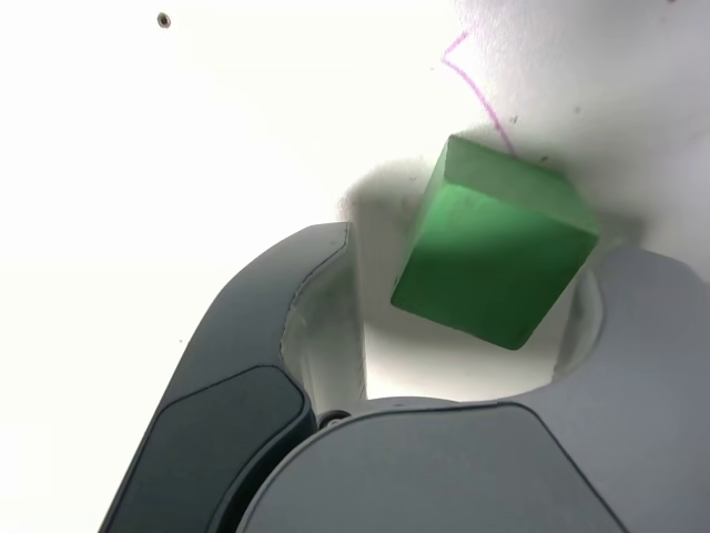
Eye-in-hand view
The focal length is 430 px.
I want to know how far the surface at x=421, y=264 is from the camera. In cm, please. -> Approximately 11.5 centimetres.
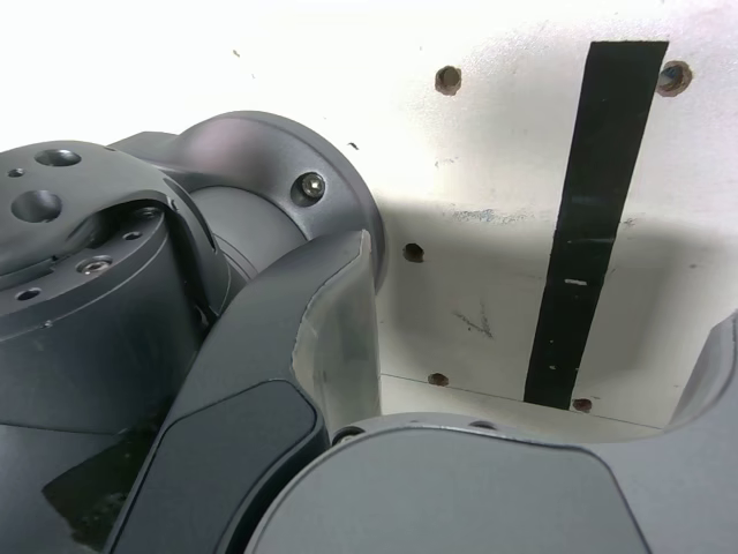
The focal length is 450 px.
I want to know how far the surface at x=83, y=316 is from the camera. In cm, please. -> Approximately 8.4 centimetres.
